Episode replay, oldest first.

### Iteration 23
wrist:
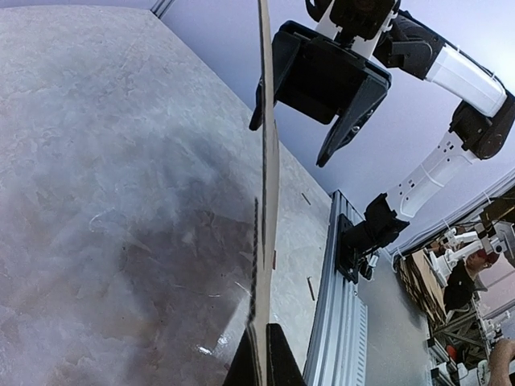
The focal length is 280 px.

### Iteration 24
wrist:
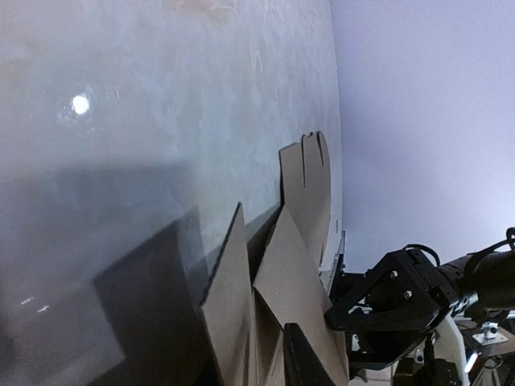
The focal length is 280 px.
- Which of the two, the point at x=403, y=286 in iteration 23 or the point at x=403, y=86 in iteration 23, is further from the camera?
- Depth comparison of the point at x=403, y=286 in iteration 23 and the point at x=403, y=86 in iteration 23: the farther is the point at x=403, y=286 in iteration 23.
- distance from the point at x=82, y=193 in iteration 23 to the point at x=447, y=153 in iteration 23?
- Between the point at x=82, y=193 in iteration 23 and the point at x=447, y=153 in iteration 23, the distance is 0.537 m.

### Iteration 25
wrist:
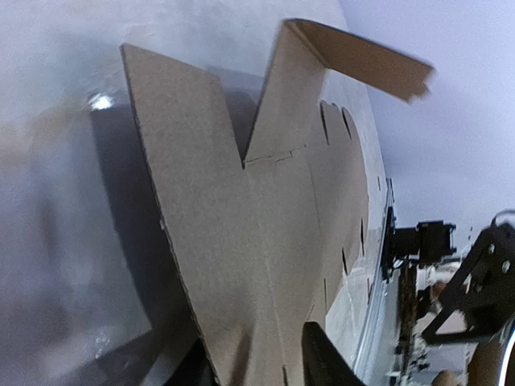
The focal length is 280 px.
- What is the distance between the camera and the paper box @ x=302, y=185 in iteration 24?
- The camera sees the paper box @ x=302, y=185 in iteration 24 at a depth of 0.263 m.

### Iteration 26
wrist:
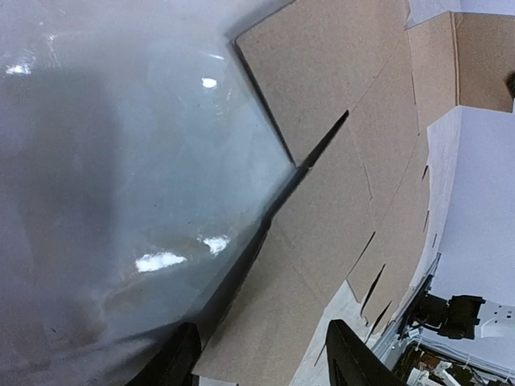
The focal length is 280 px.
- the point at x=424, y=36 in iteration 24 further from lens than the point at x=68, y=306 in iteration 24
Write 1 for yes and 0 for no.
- 1
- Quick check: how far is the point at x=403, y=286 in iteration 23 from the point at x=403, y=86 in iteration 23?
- A string stretched from the point at x=403, y=286 in iteration 23 to the point at x=403, y=86 in iteration 23 would measure 0.583 m.
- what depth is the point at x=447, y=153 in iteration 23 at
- Seen from the camera, the point at x=447, y=153 in iteration 23 lies at a depth of 0.417 m.
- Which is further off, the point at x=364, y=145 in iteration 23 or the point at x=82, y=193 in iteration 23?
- In terms of distance to the camera, between the point at x=364, y=145 in iteration 23 and the point at x=82, y=193 in iteration 23 the larger belongs to the point at x=364, y=145 in iteration 23.
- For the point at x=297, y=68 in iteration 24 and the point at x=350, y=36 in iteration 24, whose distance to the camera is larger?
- For the point at x=297, y=68 in iteration 24 versus the point at x=350, y=36 in iteration 24, the deeper object is the point at x=350, y=36 in iteration 24.
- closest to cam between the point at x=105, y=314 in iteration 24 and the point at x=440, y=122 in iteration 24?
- Out of the point at x=105, y=314 in iteration 24 and the point at x=440, y=122 in iteration 24, closest to the camera is the point at x=105, y=314 in iteration 24.
